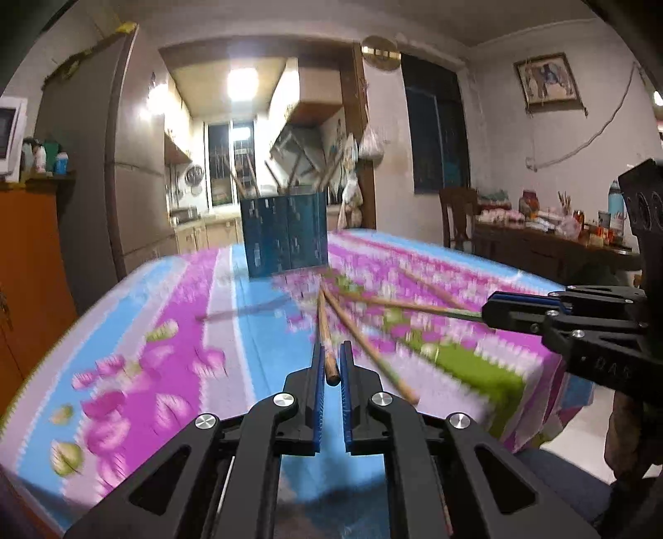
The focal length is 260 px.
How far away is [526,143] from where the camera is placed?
1464mm

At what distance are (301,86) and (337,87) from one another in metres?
0.294

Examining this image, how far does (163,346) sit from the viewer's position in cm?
21.7

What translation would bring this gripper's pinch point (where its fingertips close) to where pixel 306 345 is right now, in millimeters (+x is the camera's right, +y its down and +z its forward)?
(-21, 21, 91)

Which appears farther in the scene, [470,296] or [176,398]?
[470,296]

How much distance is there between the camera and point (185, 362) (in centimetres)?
19.4

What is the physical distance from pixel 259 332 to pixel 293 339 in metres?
0.040

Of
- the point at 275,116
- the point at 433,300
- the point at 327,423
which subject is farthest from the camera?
the point at 275,116

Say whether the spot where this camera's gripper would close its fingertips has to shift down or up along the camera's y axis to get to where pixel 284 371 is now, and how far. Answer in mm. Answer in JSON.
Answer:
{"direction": "down", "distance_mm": 34}

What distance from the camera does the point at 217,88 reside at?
6.684ft

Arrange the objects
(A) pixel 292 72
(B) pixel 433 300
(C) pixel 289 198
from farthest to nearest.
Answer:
(A) pixel 292 72
(C) pixel 289 198
(B) pixel 433 300

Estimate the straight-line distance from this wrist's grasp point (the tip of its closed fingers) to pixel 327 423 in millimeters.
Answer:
50

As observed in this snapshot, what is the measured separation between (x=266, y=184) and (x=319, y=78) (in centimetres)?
209.1

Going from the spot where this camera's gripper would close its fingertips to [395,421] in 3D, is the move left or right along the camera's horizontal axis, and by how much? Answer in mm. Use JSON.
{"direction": "right", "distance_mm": 20}

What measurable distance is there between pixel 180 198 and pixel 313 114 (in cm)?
223.1

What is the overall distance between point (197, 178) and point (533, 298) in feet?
12.380

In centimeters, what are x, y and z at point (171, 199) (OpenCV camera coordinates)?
(-215.0, -112.4, 284.3)

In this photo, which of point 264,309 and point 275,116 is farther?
point 275,116

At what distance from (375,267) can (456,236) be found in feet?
5.976

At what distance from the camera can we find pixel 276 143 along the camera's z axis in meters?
2.669

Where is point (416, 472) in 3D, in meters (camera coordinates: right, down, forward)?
(0.021, 0.047, 0.047)

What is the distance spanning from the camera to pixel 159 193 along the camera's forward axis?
1029 millimetres

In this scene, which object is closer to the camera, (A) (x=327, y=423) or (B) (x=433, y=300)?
(A) (x=327, y=423)

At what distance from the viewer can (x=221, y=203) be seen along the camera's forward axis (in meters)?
3.334

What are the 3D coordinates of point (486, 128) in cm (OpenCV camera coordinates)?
(153.2, -151.6, 182.1)

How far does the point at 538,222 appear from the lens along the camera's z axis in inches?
32.15

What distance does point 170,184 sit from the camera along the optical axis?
280.1cm
